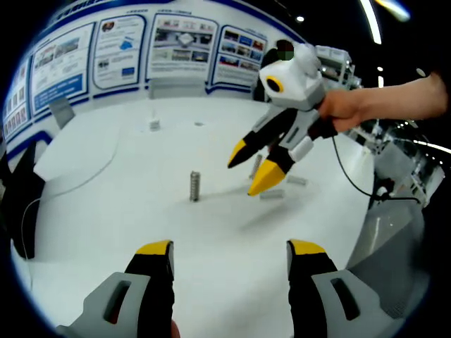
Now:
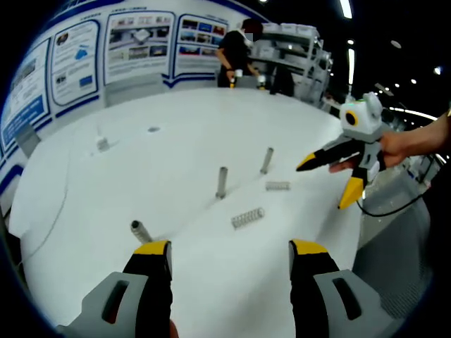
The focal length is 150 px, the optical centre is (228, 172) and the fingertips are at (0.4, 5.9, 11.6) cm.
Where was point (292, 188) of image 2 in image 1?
[308, 184]
